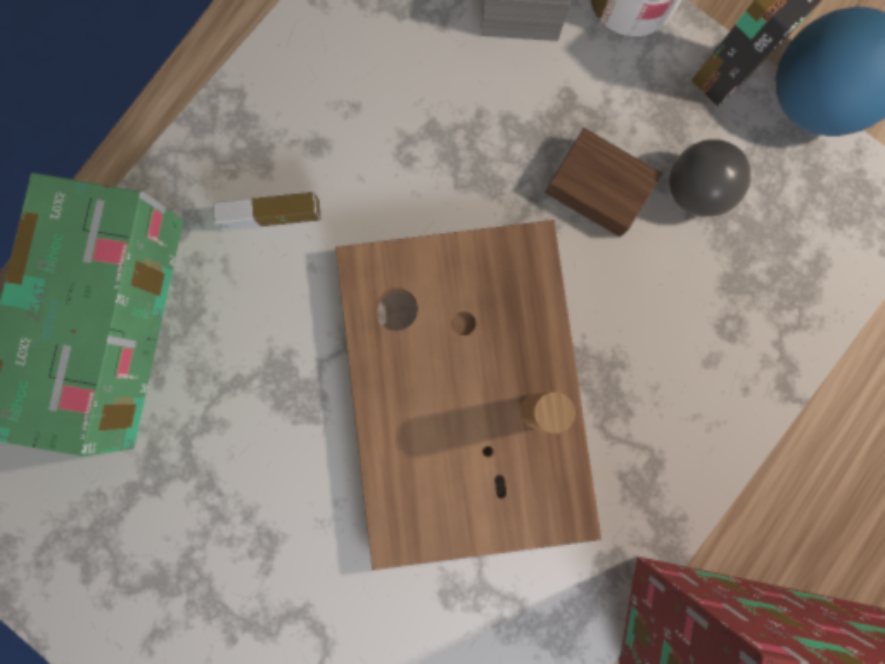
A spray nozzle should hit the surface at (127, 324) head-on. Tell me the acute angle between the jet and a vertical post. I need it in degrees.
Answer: 90 deg.
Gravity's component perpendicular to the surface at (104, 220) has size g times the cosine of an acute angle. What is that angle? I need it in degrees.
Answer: 0 deg.
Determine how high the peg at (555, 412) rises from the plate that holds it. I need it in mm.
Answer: 57 mm.
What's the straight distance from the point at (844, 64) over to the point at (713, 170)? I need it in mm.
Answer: 81 mm.
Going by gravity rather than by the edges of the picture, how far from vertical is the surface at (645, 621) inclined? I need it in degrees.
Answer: 0 deg.
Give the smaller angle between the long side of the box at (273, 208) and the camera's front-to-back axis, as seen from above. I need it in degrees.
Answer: 81 deg.
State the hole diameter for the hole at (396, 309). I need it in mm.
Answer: 24 mm.
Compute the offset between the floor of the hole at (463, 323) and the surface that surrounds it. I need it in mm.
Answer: 6 mm.
